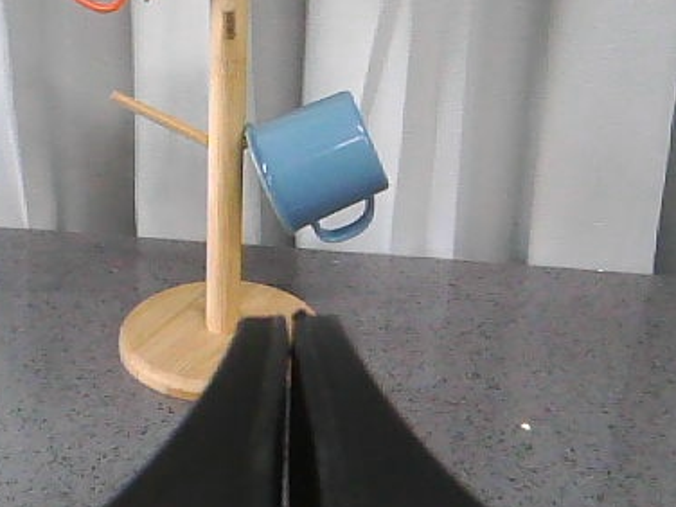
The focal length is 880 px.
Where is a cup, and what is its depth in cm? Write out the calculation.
Position in the image: (313, 155)
Opposite edges: (267, 194), (374, 152)
Size in the image = √((374 - 267)² + (194 - 152)²) = 115 px
True size ≈ 6.6 cm
Distance = focal length · true size / size in the image = 880 · 6.6 / 115 = 50.5 cm
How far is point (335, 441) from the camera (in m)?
0.08
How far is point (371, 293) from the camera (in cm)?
63.1
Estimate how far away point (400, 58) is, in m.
0.64
